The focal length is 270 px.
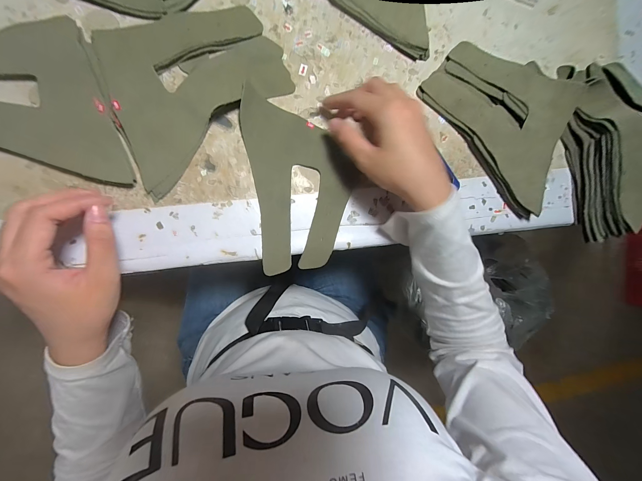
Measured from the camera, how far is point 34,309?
0.611ft

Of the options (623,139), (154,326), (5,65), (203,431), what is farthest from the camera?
(154,326)

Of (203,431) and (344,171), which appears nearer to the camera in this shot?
(203,431)

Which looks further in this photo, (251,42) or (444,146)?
(444,146)

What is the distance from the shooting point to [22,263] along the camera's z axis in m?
0.18

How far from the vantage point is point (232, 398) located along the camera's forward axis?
0.622 ft

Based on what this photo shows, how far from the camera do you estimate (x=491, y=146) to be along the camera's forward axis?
0.30m

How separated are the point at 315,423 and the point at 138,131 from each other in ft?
0.91

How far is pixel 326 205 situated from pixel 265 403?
18.6 centimetres

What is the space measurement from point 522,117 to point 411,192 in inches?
7.86

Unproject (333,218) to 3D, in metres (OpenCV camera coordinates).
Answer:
(0.014, -0.023, 0.289)

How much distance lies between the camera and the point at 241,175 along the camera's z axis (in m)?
0.27

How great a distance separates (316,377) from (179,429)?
9.5cm

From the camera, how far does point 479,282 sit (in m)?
0.27

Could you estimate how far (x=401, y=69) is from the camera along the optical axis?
29.8 cm

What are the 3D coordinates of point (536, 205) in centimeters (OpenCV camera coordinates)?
(24.5, -3.9, 30.8)

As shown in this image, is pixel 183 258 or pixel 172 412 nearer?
pixel 172 412

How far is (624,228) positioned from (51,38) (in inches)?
23.12

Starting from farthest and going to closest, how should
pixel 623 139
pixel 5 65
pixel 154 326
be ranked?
pixel 154 326 > pixel 623 139 > pixel 5 65

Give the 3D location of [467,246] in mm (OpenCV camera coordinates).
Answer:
(134, 6, 249)

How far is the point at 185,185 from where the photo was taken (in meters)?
0.26

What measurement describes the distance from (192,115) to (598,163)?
1.436 ft

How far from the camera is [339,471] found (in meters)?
0.15
